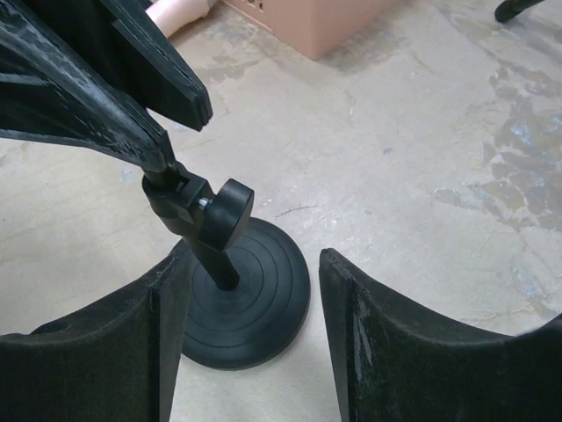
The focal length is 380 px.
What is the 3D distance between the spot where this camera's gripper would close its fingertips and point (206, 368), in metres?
0.144

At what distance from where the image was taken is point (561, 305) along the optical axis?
0.835ft

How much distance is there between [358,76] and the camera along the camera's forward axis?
1.232 feet

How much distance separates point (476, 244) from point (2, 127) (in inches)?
11.27

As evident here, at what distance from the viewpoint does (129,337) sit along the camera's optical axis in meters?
0.076

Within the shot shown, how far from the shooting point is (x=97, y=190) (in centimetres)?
33.8

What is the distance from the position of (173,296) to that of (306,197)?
209 mm

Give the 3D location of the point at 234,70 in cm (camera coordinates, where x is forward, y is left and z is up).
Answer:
(39.8, 5.0, 14.6)

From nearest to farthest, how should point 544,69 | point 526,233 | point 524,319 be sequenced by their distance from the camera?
point 524,319, point 526,233, point 544,69

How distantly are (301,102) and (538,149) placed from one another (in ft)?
0.658

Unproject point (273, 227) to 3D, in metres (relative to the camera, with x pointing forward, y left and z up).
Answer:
(0.291, 0.006, -0.012)

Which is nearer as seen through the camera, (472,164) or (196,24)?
(472,164)

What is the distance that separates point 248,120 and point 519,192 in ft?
0.763

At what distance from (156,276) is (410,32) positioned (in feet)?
1.280

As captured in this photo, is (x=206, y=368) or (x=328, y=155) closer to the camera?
(x=206, y=368)

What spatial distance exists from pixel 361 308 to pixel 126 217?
27.6 centimetres

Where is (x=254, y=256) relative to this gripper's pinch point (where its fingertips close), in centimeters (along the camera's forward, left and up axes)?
(12.7, 0.9, -1.5)

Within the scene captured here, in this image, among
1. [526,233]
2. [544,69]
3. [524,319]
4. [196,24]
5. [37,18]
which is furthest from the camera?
[196,24]

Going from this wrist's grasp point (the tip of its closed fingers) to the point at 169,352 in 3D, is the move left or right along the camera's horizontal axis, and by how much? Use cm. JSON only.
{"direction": "left", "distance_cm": 2.3}

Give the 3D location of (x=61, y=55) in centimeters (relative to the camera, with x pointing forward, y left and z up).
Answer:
(9.0, 5.3, 3.8)

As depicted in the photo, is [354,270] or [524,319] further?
[524,319]

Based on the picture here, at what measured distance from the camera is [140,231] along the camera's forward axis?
313mm

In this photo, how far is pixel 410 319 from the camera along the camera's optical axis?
8.2 cm

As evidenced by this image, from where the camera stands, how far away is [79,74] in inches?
3.60

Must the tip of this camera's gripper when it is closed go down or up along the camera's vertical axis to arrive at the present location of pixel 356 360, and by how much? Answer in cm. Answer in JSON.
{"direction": "down", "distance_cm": 1.9}

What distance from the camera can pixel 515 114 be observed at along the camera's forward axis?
33.4cm

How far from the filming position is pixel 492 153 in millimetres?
317
